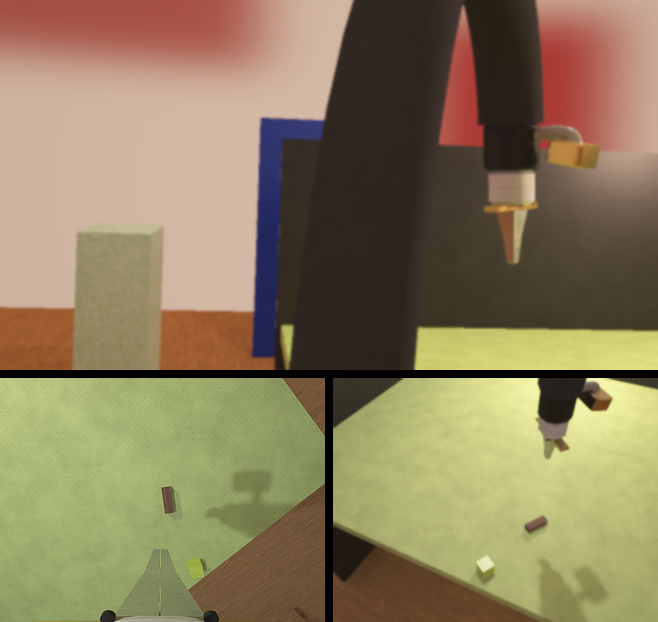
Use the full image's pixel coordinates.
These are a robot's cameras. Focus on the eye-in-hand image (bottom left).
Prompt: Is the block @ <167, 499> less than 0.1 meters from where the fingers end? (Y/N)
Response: N

